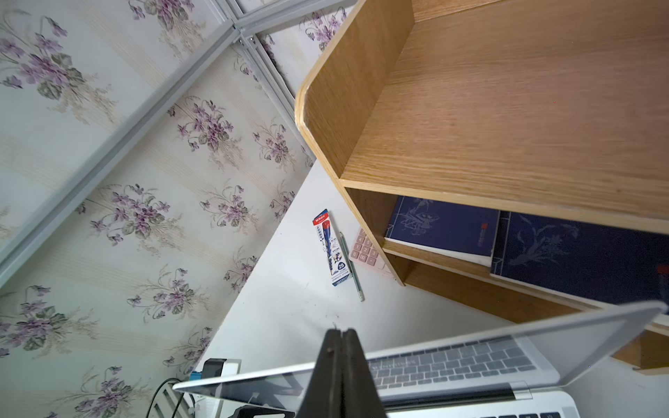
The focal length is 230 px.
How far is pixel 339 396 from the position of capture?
0.064m

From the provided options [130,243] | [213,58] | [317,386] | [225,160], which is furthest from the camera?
[225,160]

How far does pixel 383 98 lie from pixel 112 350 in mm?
698

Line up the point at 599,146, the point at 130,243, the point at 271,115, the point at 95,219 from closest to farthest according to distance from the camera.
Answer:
the point at 599,146, the point at 95,219, the point at 130,243, the point at 271,115

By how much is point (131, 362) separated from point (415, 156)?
718 mm

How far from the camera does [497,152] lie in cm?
17.0

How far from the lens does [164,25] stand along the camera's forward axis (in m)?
0.472

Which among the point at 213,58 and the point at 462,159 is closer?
the point at 462,159

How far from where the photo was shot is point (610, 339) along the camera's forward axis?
0.129m

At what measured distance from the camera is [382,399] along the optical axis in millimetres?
259

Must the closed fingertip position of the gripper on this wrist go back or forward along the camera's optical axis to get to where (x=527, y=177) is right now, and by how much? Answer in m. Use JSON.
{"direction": "forward", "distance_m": 0.057}

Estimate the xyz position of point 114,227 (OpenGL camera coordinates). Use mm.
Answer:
(-435, -36, -458)

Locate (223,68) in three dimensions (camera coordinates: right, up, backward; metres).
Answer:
(-0.270, 0.310, -0.559)

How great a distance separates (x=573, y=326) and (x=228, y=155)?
0.661 metres

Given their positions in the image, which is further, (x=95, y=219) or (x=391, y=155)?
(x=95, y=219)

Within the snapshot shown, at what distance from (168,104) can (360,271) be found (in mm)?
509

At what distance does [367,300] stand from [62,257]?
0.560 m

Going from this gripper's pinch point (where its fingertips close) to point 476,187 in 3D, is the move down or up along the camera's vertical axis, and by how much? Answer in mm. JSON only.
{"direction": "up", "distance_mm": 64}

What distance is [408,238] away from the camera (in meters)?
0.317

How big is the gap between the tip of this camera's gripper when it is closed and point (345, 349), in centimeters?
1.6

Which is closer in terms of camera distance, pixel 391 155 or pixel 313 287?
pixel 391 155

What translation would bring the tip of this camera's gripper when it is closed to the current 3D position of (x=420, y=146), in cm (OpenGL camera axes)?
(7.2, 9.9, -10.6)

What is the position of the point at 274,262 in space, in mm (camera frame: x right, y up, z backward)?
(-169, -139, -642)

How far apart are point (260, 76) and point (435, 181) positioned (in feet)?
1.993

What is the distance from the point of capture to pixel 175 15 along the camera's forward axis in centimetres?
48.3

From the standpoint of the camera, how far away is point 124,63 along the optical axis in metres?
0.434

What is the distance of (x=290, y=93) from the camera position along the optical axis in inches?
27.41
